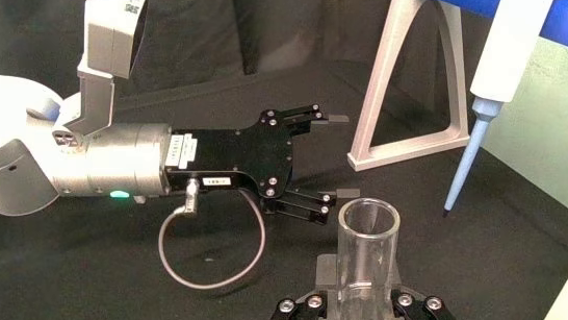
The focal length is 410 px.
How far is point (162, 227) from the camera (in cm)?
31.3
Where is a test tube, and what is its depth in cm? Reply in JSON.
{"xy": [368, 220], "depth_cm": 14.3}
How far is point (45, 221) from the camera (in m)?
0.424
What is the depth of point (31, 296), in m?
0.347
